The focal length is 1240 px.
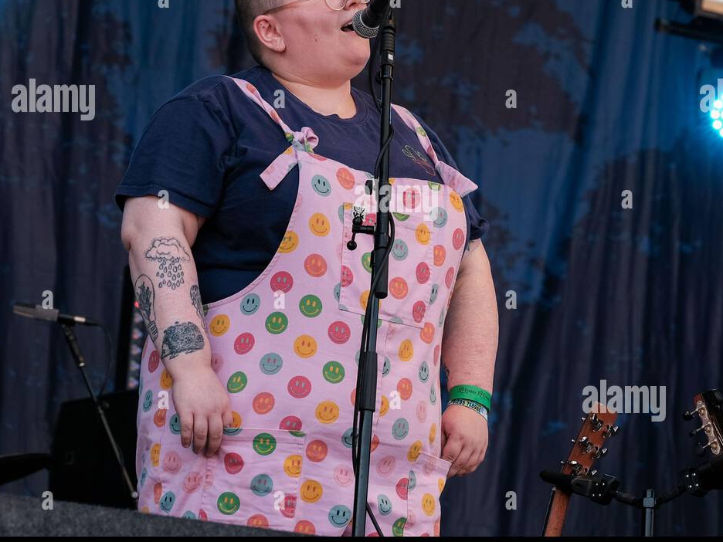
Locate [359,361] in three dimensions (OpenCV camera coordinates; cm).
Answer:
(0, 14, 194)

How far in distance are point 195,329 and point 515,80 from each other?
320cm

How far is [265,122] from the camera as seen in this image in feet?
7.20

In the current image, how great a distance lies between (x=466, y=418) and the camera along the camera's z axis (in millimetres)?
2295

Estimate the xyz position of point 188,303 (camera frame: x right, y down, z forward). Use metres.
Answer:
(-0.28, 0.05, 2.05)

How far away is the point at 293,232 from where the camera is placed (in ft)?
6.92

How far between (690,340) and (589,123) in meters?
0.97

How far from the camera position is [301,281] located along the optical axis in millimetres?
2087

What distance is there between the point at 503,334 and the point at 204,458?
9.63ft

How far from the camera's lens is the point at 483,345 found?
7.92 feet

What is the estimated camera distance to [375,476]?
2.07 meters

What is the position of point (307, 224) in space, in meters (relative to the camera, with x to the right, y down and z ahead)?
(-0.09, -0.08, 2.11)

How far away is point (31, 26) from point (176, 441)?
2.90 meters

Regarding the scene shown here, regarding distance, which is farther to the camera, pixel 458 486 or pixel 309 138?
pixel 458 486

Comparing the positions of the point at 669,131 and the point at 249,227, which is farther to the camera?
the point at 669,131

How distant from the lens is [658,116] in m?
5.05

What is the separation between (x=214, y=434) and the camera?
1.98 metres

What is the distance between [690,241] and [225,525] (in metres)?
4.17

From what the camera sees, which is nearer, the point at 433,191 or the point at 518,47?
the point at 433,191

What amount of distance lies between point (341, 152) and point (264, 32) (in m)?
0.37

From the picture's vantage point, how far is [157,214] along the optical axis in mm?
2089
